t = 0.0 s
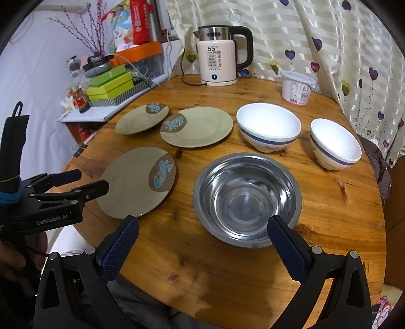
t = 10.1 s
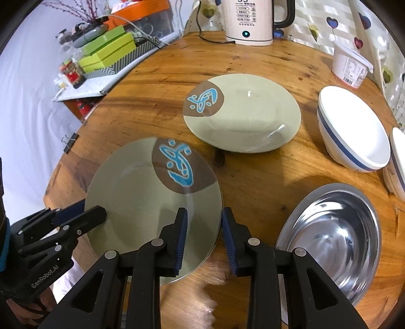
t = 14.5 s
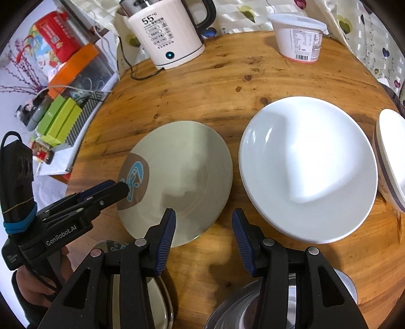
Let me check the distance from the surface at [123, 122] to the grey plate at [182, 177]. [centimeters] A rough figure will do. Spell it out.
Twenty-one centimetres.
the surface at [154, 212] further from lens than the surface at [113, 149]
Nope.
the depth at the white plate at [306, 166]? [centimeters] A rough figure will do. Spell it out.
Eleven centimetres.
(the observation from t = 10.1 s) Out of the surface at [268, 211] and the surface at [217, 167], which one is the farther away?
The surface at [217, 167].
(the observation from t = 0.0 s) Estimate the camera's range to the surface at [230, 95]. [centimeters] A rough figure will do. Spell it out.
Forty-four centimetres.
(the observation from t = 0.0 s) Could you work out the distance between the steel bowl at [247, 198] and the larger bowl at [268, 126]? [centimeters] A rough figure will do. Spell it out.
Fourteen centimetres.
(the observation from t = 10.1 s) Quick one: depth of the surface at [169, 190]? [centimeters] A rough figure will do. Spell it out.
Fifteen centimetres.
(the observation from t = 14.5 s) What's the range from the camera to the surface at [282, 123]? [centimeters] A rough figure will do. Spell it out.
Ten centimetres.
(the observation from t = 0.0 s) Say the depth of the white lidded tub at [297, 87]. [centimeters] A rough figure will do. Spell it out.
Thirty-three centimetres.
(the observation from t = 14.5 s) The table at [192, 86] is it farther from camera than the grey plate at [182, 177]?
Yep.
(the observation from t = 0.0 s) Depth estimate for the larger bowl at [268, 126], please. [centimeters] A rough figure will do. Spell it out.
Twenty-six centimetres.
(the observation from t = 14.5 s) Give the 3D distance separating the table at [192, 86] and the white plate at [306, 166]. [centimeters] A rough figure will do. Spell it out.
Twenty-three centimetres.
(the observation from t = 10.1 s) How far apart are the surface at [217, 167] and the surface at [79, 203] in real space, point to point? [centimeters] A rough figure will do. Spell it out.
Sixteen centimetres.
